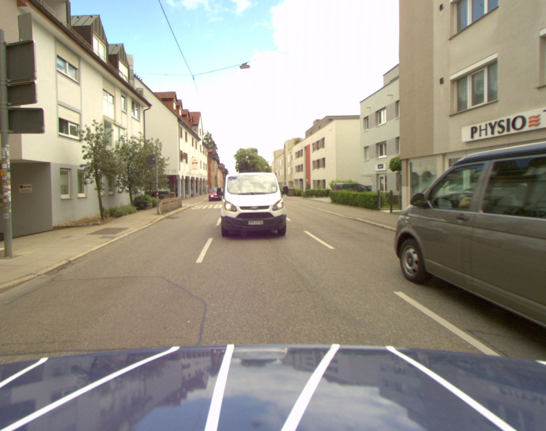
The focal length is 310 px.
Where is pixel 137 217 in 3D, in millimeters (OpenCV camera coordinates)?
(-7424, 152, 15133)

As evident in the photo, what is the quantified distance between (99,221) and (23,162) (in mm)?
4717

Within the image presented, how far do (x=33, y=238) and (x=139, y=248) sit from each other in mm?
6336

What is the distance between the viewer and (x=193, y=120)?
4617cm

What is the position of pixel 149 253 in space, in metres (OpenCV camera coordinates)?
(-3.45, 1.01, 7.82)

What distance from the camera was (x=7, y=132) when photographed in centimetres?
619

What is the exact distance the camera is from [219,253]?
7.78m

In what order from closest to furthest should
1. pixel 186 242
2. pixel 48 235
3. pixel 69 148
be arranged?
pixel 186 242
pixel 48 235
pixel 69 148

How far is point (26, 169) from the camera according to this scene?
11384mm

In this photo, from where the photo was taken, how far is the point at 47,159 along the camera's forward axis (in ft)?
37.1

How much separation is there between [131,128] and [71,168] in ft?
29.9

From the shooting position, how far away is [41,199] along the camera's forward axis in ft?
38.1

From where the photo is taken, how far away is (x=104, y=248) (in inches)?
330

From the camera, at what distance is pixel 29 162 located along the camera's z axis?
1026cm

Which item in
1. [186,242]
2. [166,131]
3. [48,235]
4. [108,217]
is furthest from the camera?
[166,131]

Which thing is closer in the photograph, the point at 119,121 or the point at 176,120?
the point at 119,121

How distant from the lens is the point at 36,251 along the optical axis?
7765 mm

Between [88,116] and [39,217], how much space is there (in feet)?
20.1

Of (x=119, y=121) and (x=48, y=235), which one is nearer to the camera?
(x=48, y=235)

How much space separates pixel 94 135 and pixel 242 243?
12.2 metres

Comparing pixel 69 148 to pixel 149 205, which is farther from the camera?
pixel 149 205

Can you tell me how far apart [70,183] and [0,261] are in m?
7.85

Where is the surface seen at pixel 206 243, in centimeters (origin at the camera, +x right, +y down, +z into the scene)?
(-223, 82, 911)
